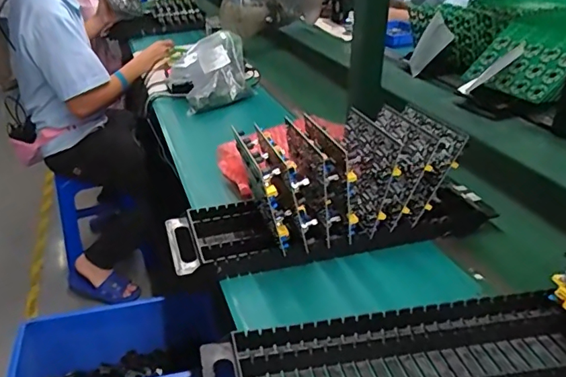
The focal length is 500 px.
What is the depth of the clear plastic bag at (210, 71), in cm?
124.1
